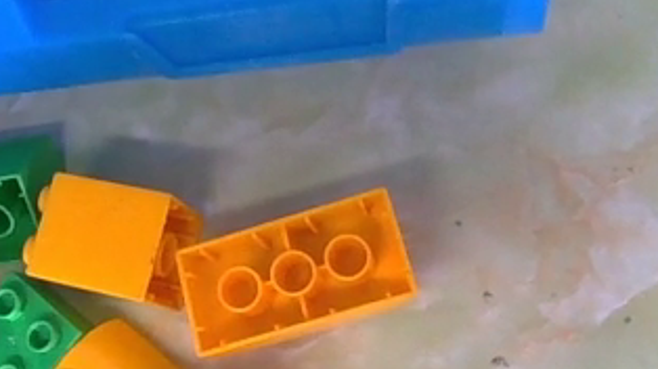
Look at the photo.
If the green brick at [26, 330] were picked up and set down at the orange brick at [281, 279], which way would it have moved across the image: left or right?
Right.
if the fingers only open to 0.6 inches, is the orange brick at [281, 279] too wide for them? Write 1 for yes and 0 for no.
1
